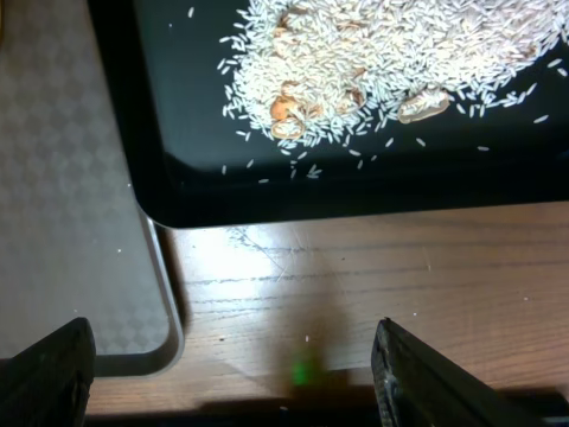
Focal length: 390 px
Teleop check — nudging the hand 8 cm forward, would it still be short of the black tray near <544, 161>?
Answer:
Yes
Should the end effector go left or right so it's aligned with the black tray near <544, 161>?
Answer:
Right, as far as I can tell.
